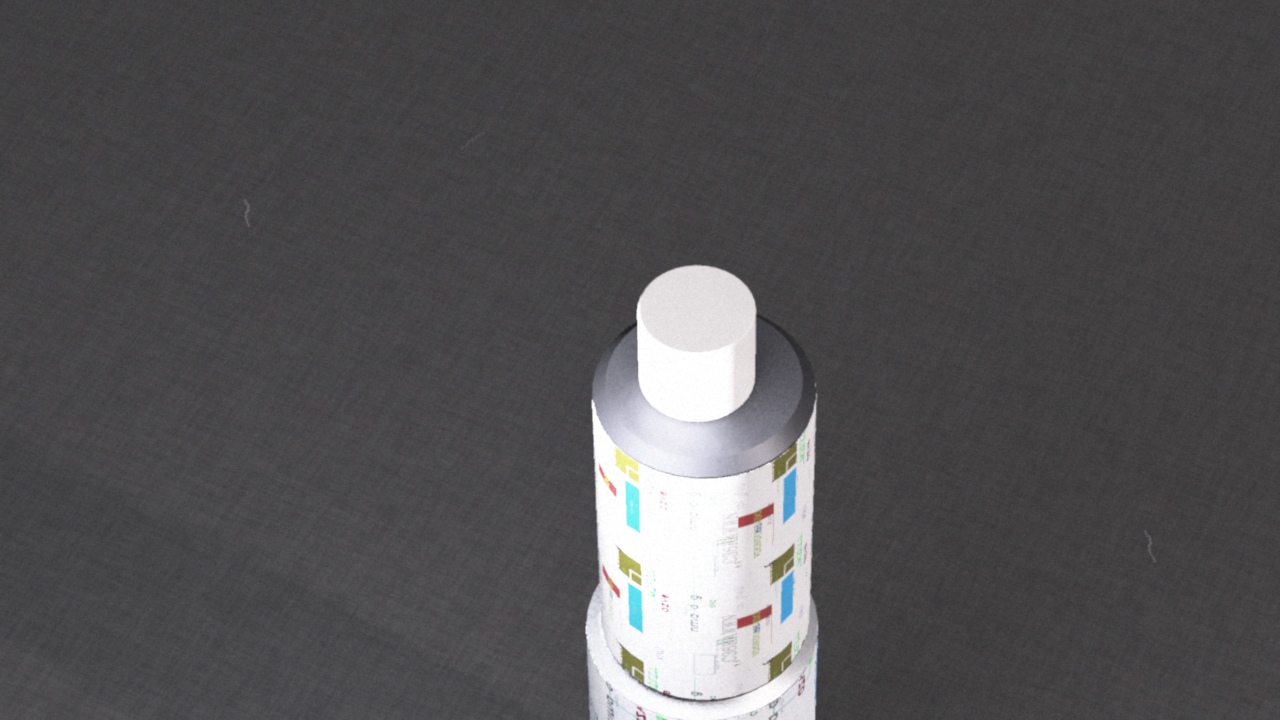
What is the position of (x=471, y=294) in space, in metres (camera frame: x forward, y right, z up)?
(1.551, -0.068, 0.026)

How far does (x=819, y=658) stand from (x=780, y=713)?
0.217 meters

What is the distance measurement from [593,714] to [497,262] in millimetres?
350

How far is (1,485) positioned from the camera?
149.2 cm

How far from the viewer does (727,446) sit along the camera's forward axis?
111.5cm

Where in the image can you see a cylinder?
(696, 343)

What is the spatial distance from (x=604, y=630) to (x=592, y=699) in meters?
0.041

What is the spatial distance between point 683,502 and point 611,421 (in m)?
0.032

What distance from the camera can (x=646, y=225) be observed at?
5.161 feet

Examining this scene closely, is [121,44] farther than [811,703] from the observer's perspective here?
Yes

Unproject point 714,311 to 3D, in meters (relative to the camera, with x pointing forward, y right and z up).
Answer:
(1.107, 0.021, 0.014)

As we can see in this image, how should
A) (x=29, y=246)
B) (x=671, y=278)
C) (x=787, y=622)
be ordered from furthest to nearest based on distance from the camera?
(x=29, y=246) > (x=787, y=622) > (x=671, y=278)

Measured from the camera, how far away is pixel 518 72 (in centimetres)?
162.9

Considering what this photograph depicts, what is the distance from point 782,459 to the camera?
1121 millimetres

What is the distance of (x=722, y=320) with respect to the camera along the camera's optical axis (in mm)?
1105

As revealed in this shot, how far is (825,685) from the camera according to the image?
56.18 inches

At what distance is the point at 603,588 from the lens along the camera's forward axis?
3.918 feet

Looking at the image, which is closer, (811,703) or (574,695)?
(811,703)
